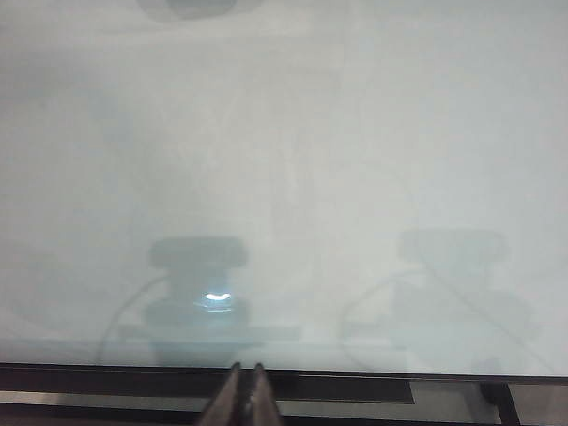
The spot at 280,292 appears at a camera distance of 13.9 in.
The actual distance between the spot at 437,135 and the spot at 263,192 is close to 4.8 in.
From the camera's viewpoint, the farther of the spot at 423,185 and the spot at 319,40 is the spot at 423,185.
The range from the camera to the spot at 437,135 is 10.6 in.
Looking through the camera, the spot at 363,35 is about 9.5 in away.
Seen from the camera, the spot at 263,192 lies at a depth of 11.9 in.
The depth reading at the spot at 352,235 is 12.6 in.
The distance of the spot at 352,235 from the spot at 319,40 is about 5.6 in.
